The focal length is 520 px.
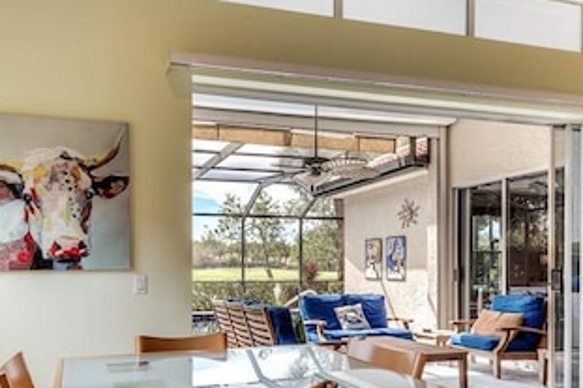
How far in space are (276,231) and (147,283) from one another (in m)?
6.22

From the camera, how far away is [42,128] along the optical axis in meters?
2.89

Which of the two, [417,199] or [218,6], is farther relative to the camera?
[417,199]

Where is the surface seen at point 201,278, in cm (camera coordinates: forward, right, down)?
(851, -157, 144)

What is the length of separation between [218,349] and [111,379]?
2.78 feet

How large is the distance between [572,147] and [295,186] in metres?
4.93

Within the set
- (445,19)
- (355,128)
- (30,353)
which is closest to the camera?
(30,353)

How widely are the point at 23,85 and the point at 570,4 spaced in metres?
4.41

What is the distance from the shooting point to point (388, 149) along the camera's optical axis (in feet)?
28.0

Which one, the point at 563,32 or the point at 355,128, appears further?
the point at 355,128

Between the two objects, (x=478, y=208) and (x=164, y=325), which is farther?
(x=478, y=208)

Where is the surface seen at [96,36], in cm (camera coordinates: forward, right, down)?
(313, -120, -94)

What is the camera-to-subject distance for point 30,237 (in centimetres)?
278

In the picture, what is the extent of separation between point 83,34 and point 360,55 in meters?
1.92

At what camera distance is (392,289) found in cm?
870

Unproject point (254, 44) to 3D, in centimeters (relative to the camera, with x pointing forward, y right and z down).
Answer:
(361, -29, -97)

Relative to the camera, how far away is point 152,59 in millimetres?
3270

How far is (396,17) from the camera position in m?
4.21

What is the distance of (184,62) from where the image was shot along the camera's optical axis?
3.28 m

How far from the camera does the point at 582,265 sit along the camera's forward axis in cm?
471

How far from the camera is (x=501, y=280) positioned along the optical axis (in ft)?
22.7

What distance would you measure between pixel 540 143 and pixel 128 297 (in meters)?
5.19

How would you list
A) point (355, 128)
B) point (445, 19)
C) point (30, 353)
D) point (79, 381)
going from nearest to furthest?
point (79, 381) < point (30, 353) < point (445, 19) < point (355, 128)
